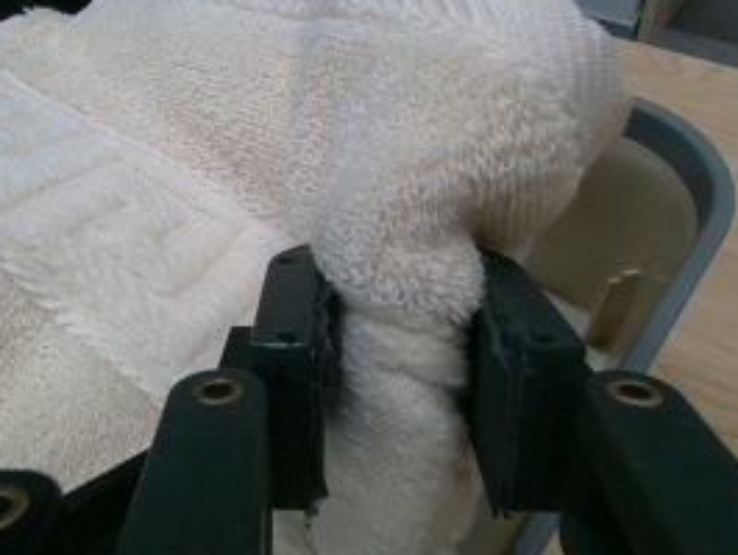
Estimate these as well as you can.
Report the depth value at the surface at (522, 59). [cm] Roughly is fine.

approximately 9 cm

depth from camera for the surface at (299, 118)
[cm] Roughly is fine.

approximately 11 cm

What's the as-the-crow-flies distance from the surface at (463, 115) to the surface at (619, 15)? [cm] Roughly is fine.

approximately 135 cm

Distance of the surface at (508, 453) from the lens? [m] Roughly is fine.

approximately 0.08 m

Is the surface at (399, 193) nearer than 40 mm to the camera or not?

no

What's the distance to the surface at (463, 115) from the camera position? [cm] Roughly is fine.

approximately 9 cm

